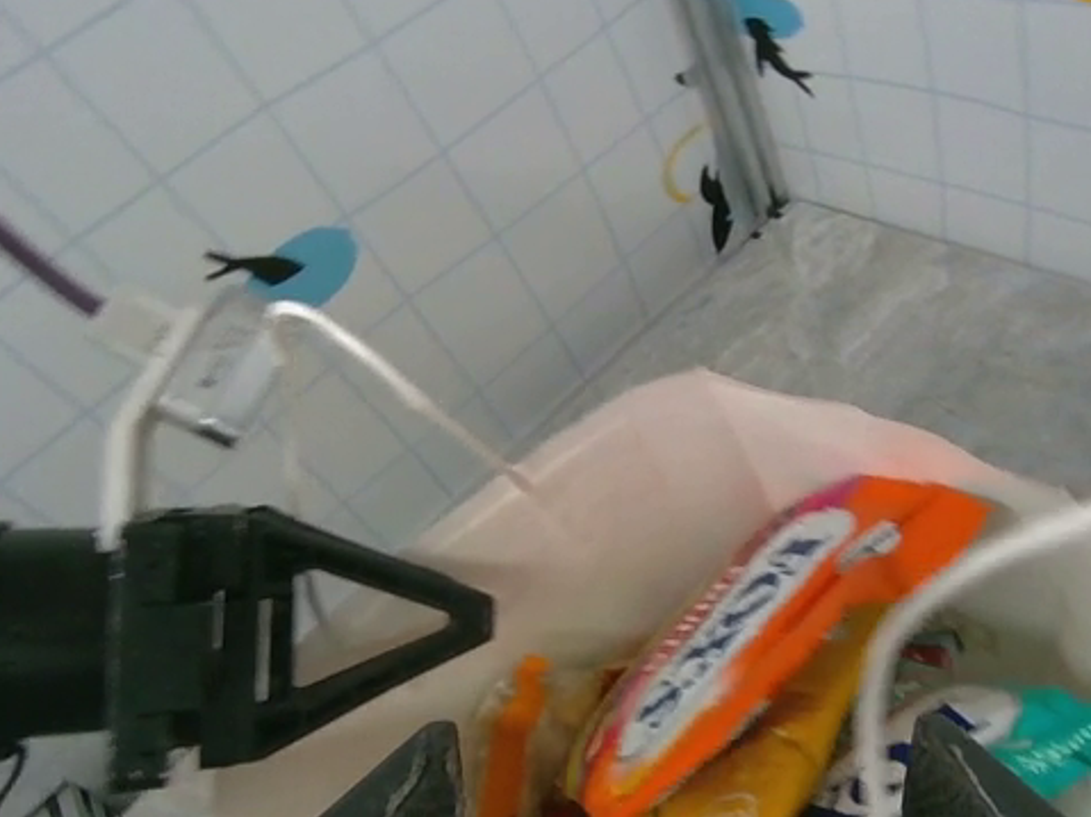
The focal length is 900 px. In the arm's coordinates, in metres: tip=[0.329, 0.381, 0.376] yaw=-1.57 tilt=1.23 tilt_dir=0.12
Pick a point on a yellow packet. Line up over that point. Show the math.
Yellow packet: pixel (773, 815)
Going straight down, the gripper lands: below the picture
Error right in the picture: about -0.025 m
Error up in the picture: about 0.046 m
Picture right, in the arm's axes = (cos(yaw), sin(yaw)) = (cos(-1.57), sin(-1.57)) = (0.001, -1.000)
Picture up, in the arm's axes = (-sin(yaw), cos(yaw)) = (1.000, 0.001)
Move = error right * picture right + error up * picture up = -0.025 * (0.001, -1.000) + 0.046 * (1.000, 0.001) = (0.046, 0.025) m
Goal = tip + move = (0.329, 0.381) + (0.046, 0.025) = (0.375, 0.406) m
Distance to move = sqrt(0.046^2 + 0.025^2) = 0.052 m
Lined up already (within 0.02 m)? 0.052 >= 0.02, so no
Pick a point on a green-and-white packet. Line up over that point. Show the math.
Green-and-white packet: pixel (1046, 733)
Going straight down, the gripper lands: below the picture
Error right in the picture: about 0.046 m
Error up in the picture: about 0.063 m
Picture right, in the arm's axes = (cos(yaw), sin(yaw)) = (cos(-1.57), sin(-1.57)) = (0.001, -1.000)
Picture up, in the arm's axes = (-sin(yaw), cos(yaw)) = (1.000, 0.001)
Move = error right * picture right + error up * picture up = 0.046 * (0.001, -1.000) + 0.063 * (1.000, 0.001) = (0.063, -0.046) m
Goal = tip + move = (0.329, 0.381) + (0.063, -0.046) = (0.392, 0.335) m
Distance to move = sqrt(0.063^2 + (-0.046)^2) = 0.078 m
Lined up already (within 0.02 m)? 0.078 >= 0.02, so no
